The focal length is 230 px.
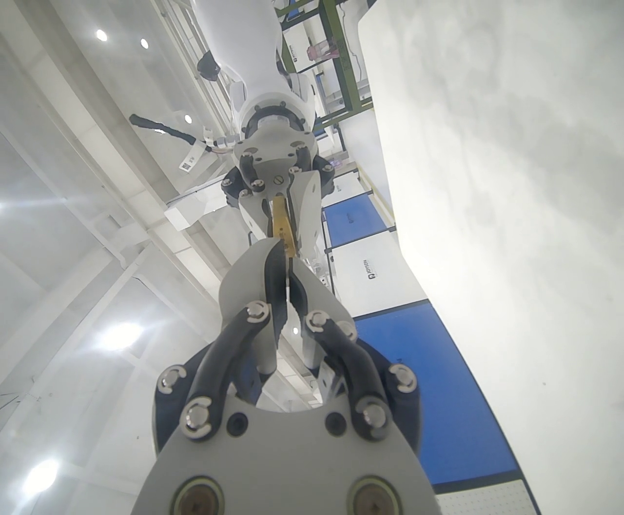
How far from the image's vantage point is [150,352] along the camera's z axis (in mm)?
3252

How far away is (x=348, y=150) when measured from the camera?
5.245 m

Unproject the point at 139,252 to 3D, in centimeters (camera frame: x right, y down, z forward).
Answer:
(-236.1, -11.5, 346.5)

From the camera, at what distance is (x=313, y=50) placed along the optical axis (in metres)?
1.372

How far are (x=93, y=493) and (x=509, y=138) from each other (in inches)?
165.30

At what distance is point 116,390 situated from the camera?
8.951 feet

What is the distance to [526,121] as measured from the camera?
6.10 inches

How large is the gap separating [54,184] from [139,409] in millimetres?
3029

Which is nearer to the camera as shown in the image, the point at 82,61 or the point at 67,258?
the point at 67,258

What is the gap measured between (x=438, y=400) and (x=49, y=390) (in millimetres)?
3740

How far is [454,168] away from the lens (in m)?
0.279

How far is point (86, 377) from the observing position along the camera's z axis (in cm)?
251.0

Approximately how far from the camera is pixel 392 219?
3.543 meters

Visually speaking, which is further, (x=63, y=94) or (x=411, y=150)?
(x=63, y=94)

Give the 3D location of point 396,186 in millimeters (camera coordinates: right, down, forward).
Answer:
(241, -176, 549)

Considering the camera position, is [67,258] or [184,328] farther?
[184,328]

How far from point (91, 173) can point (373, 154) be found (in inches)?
160.08
